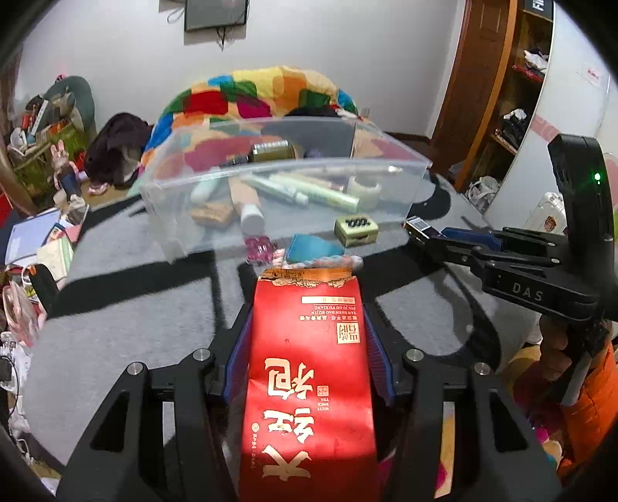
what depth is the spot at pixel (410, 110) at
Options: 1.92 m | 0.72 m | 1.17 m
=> 1.92 m
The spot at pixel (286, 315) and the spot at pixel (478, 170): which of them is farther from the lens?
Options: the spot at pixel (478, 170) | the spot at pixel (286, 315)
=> the spot at pixel (478, 170)
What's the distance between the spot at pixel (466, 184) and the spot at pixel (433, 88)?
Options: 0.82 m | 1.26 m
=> 1.26 m
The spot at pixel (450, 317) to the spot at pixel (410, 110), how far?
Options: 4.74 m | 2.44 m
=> 2.44 m
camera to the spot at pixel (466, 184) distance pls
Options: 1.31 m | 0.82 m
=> 1.31 m
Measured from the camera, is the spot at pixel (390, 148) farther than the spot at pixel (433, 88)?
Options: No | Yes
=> No
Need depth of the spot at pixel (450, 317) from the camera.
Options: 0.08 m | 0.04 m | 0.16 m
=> 0.16 m
